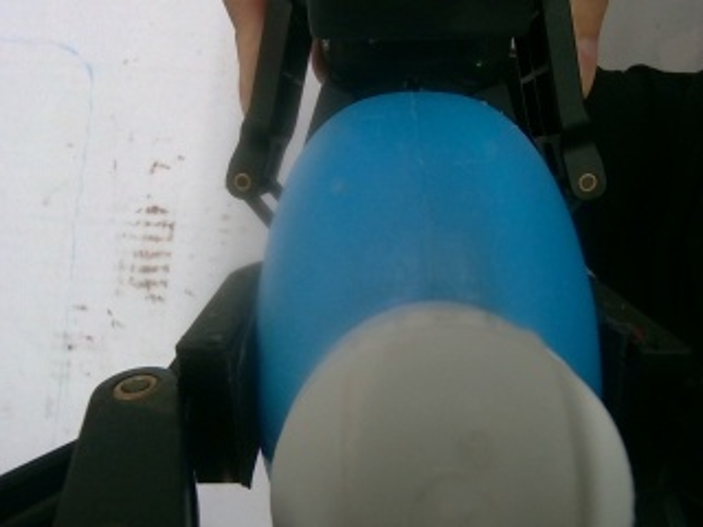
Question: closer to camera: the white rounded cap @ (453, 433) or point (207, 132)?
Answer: white rounded cap @ (453, 433)

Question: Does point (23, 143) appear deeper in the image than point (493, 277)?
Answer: Yes.

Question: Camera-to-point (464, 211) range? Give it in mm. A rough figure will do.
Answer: 71

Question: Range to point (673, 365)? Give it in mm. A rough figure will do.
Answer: 72

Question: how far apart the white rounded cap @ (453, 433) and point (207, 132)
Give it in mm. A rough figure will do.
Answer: 350

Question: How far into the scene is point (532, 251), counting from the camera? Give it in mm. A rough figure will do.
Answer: 71

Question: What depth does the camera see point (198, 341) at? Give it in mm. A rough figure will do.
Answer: 74

